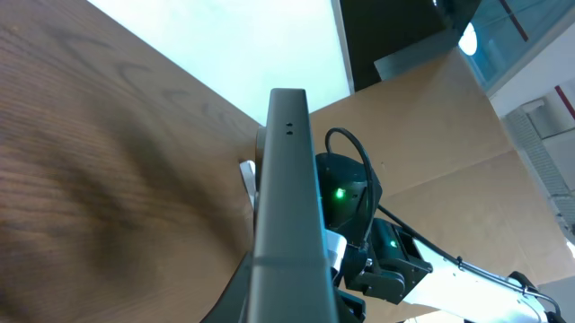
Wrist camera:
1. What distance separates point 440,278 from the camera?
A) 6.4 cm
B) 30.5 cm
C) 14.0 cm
B
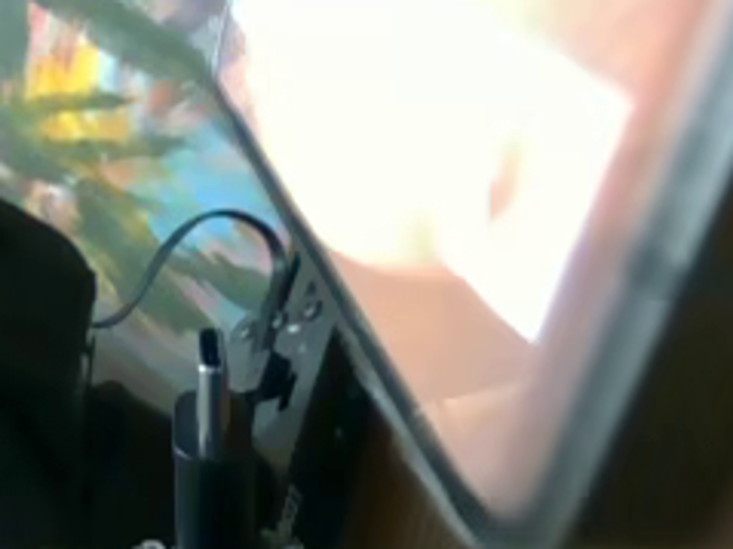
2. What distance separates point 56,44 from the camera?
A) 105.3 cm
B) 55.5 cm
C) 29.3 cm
A
